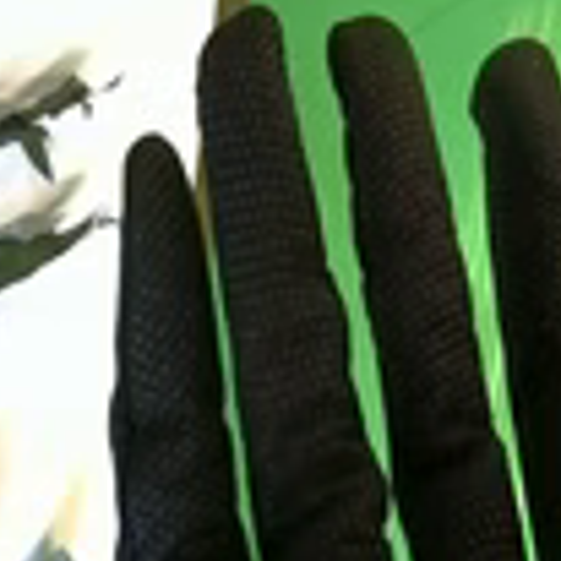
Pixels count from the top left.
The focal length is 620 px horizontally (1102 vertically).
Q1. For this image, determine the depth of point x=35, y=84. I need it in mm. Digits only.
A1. 303

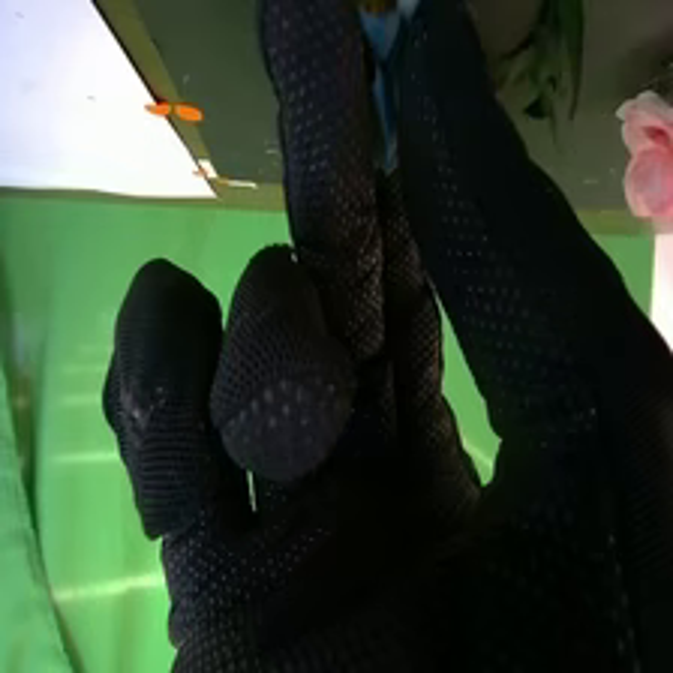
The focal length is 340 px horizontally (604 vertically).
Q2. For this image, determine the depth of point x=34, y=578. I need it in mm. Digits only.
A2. 701

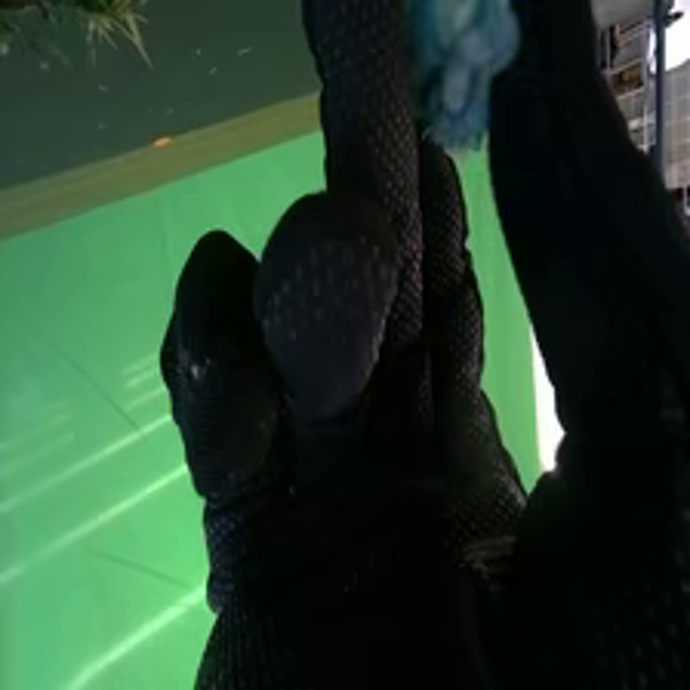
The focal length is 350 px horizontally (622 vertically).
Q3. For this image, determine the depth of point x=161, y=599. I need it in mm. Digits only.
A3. 720

